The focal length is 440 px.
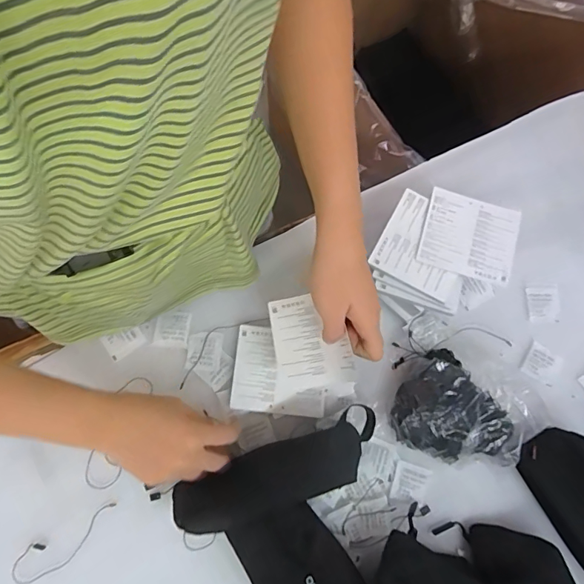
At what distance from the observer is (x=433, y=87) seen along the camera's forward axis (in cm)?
127.4

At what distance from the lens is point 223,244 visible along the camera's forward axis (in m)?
0.413

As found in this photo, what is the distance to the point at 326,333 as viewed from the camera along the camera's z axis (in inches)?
15.16

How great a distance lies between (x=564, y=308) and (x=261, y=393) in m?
0.370

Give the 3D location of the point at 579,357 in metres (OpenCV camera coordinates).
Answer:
(0.335, 0.076, 0.517)

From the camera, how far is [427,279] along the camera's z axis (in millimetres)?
464

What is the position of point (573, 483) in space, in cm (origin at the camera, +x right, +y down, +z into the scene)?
(28.7, 19.6, 45.2)

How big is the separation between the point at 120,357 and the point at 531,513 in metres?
0.472

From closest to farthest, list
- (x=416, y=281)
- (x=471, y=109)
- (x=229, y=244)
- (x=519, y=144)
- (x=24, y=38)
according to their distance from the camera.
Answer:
(x=24, y=38) → (x=229, y=244) → (x=416, y=281) → (x=519, y=144) → (x=471, y=109)

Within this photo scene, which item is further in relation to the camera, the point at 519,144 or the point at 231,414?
the point at 519,144

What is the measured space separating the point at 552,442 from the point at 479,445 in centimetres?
9.5

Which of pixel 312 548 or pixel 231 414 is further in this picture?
pixel 231 414

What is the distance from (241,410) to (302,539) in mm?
137

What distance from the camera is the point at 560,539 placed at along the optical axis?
18.40 inches

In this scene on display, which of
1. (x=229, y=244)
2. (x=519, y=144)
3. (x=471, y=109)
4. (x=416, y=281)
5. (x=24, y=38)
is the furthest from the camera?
(x=471, y=109)

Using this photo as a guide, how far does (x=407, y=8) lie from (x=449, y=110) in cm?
30.1

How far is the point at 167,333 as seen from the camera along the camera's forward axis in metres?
0.494

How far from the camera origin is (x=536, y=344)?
518mm

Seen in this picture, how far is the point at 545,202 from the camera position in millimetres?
575

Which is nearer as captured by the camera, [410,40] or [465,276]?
[465,276]

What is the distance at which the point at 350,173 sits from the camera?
0.355 meters

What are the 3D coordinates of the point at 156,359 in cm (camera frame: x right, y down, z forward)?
(-15.5, 7.7, 50.6)

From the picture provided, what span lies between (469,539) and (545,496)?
0.092 meters
